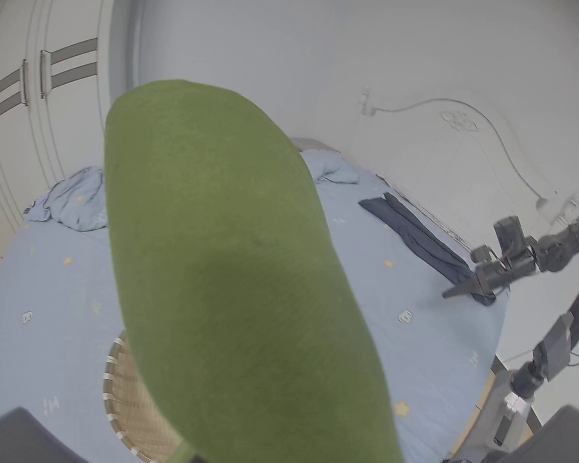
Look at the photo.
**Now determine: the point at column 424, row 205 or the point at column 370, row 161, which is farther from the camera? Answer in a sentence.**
That's the point at column 370, row 161.

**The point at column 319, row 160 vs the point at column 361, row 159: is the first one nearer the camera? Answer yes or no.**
yes

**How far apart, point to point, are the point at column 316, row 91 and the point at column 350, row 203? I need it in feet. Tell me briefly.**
~4.4 feet

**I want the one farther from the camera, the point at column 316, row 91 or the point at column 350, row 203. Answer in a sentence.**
The point at column 316, row 91, it's more distant.

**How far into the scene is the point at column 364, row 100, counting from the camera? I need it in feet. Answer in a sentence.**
It's 4.2 feet away.

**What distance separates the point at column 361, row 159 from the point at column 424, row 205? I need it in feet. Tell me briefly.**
Looks like 1.9 feet.

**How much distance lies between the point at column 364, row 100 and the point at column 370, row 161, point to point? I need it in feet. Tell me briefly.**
roughly 1.5 feet

